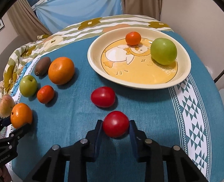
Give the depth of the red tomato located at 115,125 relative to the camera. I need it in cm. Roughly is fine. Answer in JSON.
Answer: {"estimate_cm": 10}
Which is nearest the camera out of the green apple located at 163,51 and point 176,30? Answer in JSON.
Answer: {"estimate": "green apple located at 163,51"}
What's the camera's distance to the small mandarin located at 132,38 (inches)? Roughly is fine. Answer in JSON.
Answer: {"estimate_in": 7}
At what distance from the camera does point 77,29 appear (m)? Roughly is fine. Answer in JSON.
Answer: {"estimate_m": 0.84}
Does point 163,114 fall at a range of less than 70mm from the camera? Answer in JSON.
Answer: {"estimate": false}
